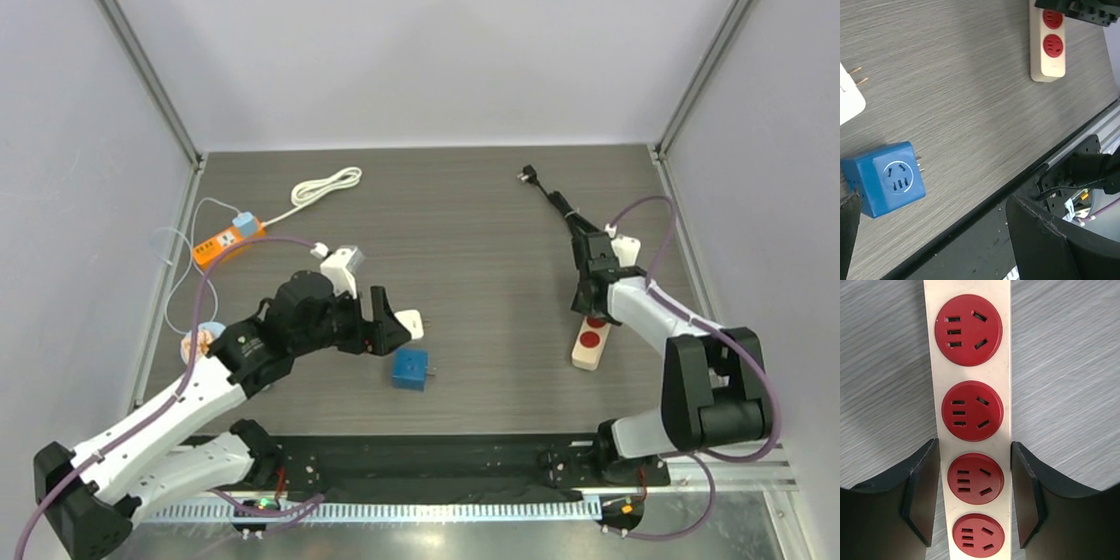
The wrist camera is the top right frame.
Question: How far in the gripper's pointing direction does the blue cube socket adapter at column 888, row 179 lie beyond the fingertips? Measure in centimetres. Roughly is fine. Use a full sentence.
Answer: The gripper's remaining advance to be level with the blue cube socket adapter at column 888, row 179 is 7 centimetres.

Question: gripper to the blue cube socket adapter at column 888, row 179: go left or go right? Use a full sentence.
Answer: For alignment with the blue cube socket adapter at column 888, row 179, the direction of travel is left.

